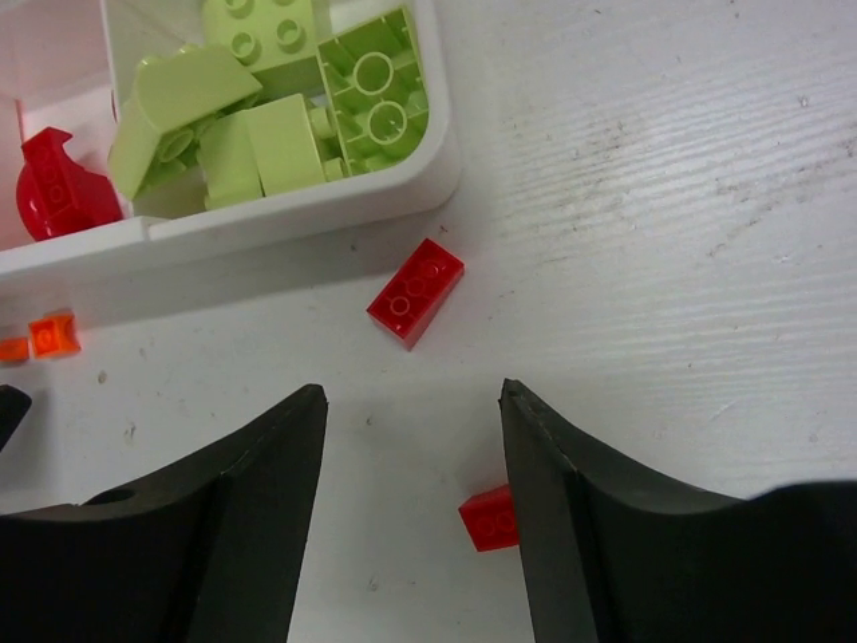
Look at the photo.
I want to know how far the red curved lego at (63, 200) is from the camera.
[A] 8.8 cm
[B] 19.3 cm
[B] 19.3 cm
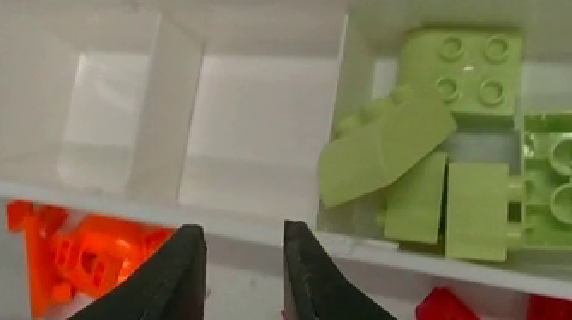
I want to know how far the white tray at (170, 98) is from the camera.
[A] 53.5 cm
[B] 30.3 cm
[B] 30.3 cm
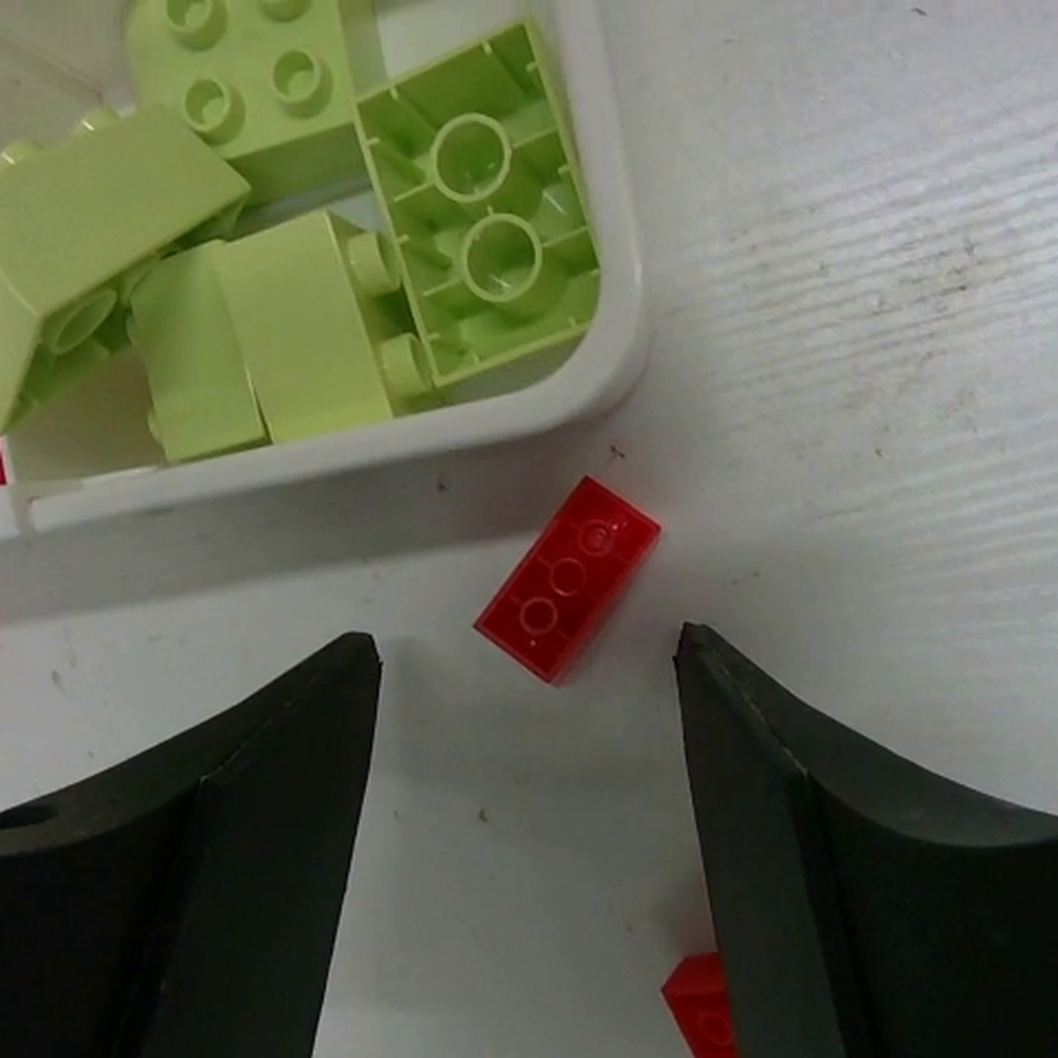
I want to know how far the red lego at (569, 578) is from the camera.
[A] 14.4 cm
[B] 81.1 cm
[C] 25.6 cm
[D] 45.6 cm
[A] 14.4 cm
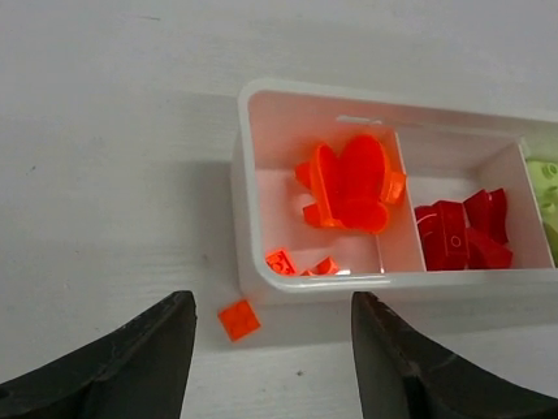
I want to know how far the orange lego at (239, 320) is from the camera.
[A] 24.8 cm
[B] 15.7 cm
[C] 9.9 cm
[A] 24.8 cm
